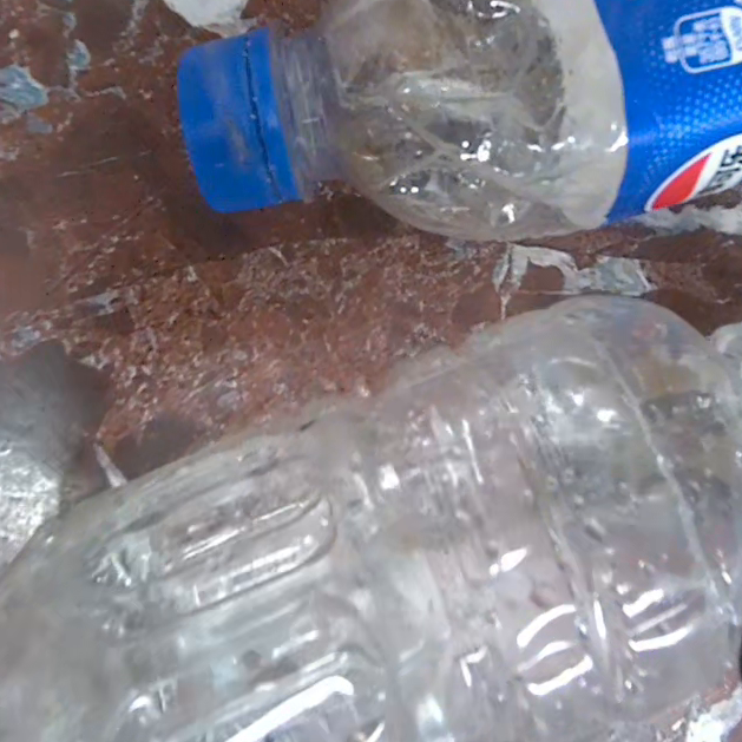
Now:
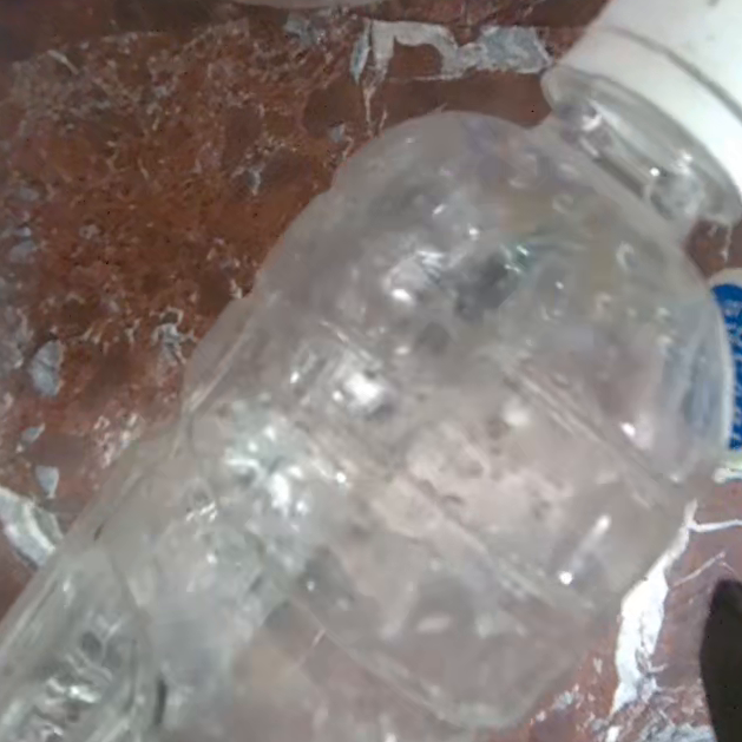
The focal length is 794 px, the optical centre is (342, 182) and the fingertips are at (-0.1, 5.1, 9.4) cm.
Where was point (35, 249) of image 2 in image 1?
[239, 398]
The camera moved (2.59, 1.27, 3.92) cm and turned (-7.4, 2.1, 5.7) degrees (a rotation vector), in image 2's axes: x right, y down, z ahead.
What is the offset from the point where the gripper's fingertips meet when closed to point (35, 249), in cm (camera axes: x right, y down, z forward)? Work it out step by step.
In image 1: (239, 398)
Lens distortion: small
With the camera's turn undone = (239, 398) rotated by (7.4, -2.1, -5.7) degrees = (229, 302)
Parallax in x = 229 - 35 = 194 px
Pixels from centre = 229 - 342 = -113 px
Depth = (focal length * move right - pixels from centre * move ahead) / parallax = (794 * 2.59 - (-113) * 3.92) / 194 = (2056.46 - (-442.96)) / 194 = 2499.42 / 194 = 12.9 cm
Right of the camera = (x - centre x) * depth / focal length = (35 - 342) * 12.9 / 794 = -5.0 cm
Down from the camera = (y - centre y) * depth / focal length = (249 - 182) * 12.9 / 794 = 1.1 cm
From the fingertips = (right, down, depth) - fingertips = (-5.0, 1.1, 12.9) - (-0.1, 5.1, 9.4) = (-4.9, -4.0, 3.5) cm
Between the fingers? no
